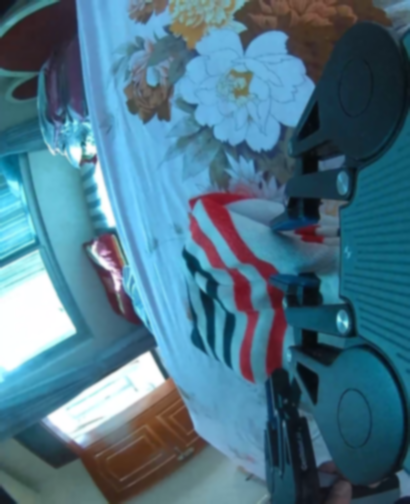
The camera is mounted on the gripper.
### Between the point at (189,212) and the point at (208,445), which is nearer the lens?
The point at (189,212), it seems.

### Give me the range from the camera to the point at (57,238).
About 148.0 cm.

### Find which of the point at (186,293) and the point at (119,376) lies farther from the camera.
The farther one is the point at (119,376).

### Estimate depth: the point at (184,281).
Depth: 37.3 cm.

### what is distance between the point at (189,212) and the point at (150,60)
About 21.9 cm, straight-line.

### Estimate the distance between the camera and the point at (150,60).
It's 22.2 cm away.

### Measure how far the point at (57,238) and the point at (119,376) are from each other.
It comes to 309.6 cm.

